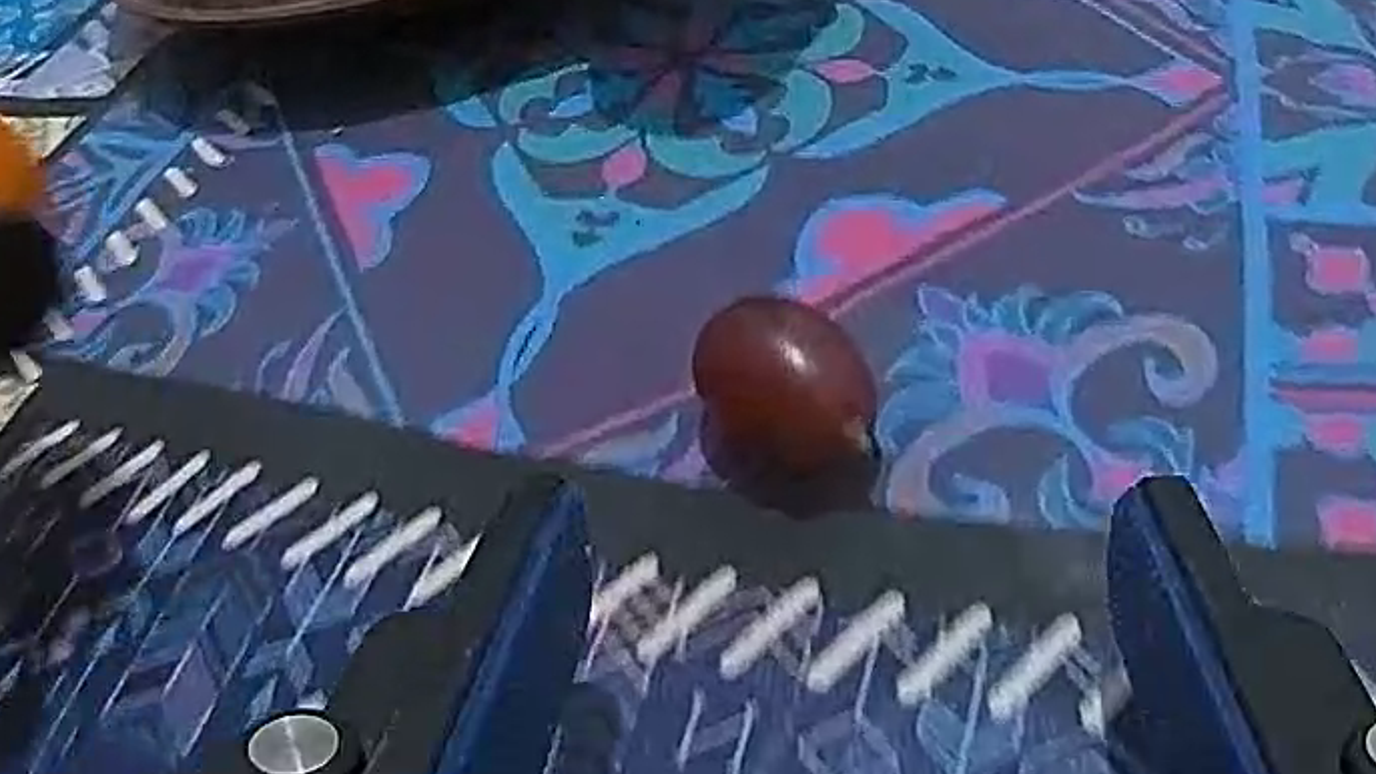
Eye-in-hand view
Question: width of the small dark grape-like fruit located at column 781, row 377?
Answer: Around 2.1 centimetres, I'd say.

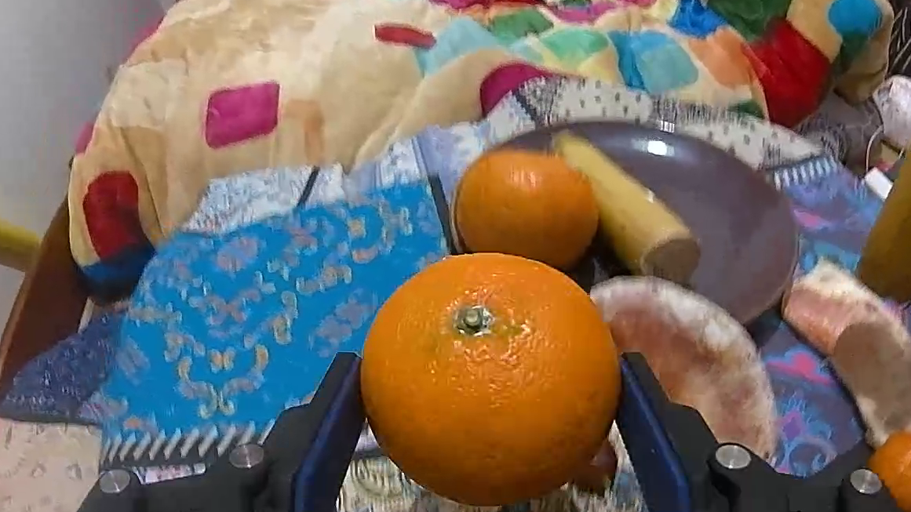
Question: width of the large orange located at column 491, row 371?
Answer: Around 5.7 centimetres, I'd say.

